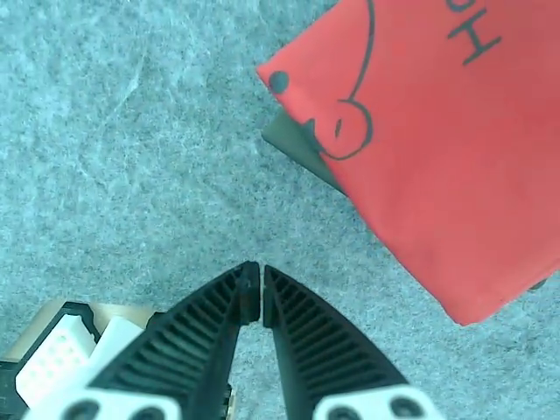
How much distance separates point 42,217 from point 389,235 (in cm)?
19.3

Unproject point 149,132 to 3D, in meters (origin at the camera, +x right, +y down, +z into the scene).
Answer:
(-0.076, -0.043, 0.217)

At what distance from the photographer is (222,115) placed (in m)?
0.22

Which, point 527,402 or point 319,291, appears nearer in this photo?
point 319,291

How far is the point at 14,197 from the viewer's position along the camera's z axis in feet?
0.73

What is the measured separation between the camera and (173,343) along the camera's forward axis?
93mm

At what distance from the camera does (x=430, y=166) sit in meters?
0.17

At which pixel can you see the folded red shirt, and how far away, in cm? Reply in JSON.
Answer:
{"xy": [438, 149], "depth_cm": 16.6}

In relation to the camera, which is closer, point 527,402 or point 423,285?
point 423,285

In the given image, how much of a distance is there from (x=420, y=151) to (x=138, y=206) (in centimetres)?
15.8

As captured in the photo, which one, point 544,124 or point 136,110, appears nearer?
point 544,124

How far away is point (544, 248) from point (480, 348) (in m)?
0.16

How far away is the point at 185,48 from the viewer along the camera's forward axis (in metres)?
0.20

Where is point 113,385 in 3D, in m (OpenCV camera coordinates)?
(-0.035, 0.035, 0.079)

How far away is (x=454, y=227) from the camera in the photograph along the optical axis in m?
0.17

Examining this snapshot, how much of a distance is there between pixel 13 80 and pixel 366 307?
9.58 inches

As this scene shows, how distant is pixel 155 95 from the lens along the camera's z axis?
21.1cm

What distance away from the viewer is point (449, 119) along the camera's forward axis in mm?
165
